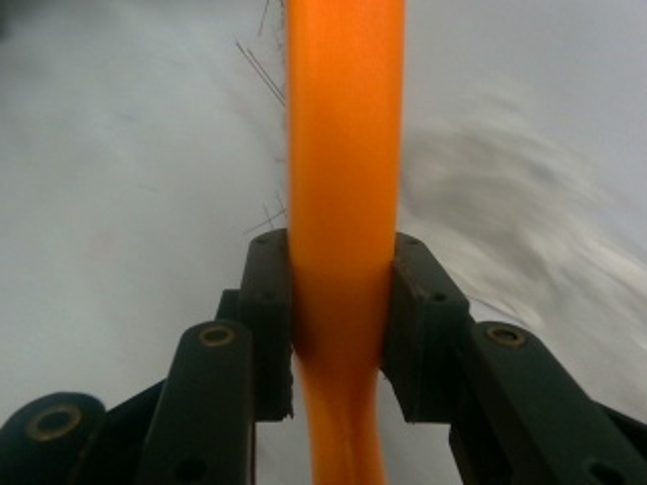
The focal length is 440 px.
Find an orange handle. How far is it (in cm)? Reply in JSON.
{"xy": [344, 55], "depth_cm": 7.9}
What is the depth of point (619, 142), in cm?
13.6
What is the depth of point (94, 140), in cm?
19.3
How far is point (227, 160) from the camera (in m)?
0.17
